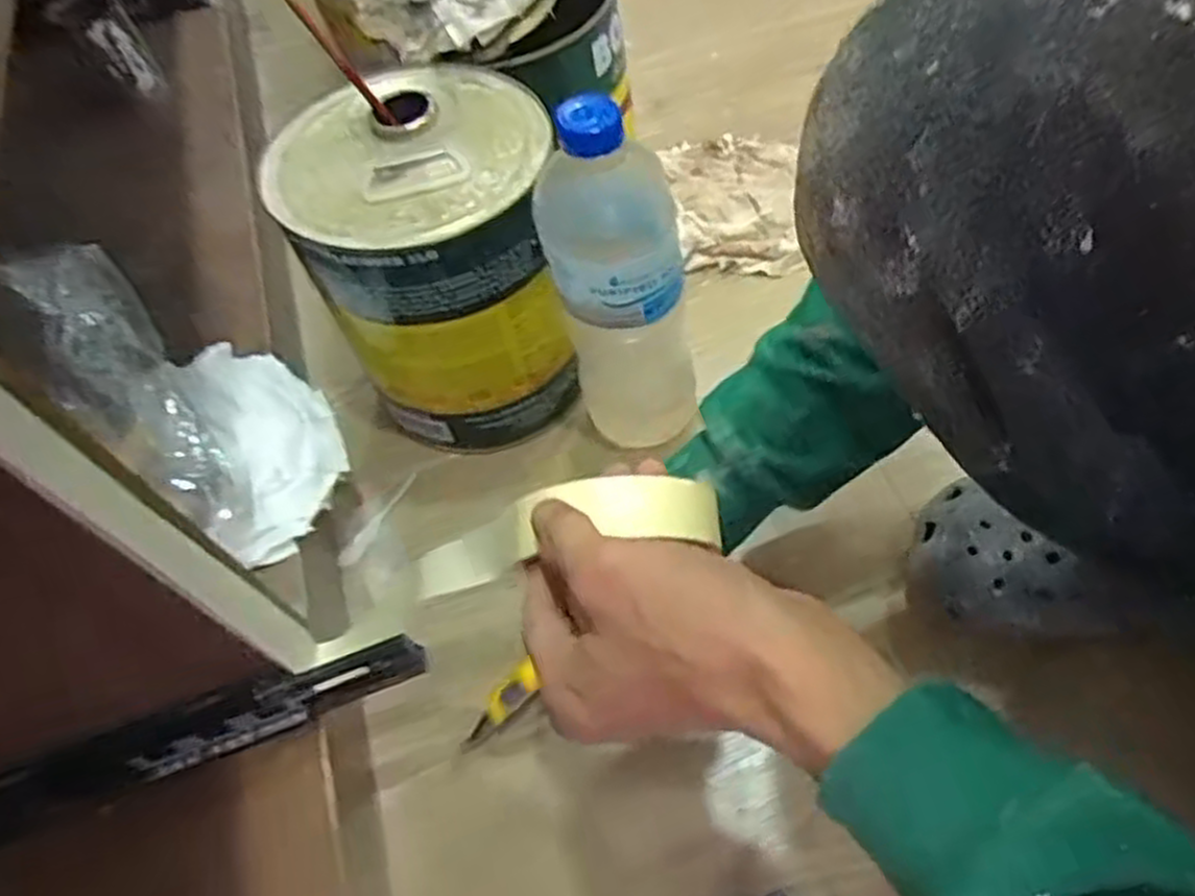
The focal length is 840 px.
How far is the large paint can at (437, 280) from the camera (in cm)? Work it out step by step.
Edges: (442, 64), (442, 448)
Physical size ≈ 25.8 cm
Apparent size = 448 - 64 = 384 px
Distance from the camera = focal length · physical size / apparent size = 840 · 25.8 / 384 = 56.4 cm
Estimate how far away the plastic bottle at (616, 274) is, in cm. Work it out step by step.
Edges: (572, 98), (668, 448)
Physical size ≈ 22.0 cm
Apparent size = √((668 - 572)² + (448 - 98)²) = 363 px
Distance from the camera = focal length · physical size / apparent size = 840 · 22.0 / 363 = 50.9 cm
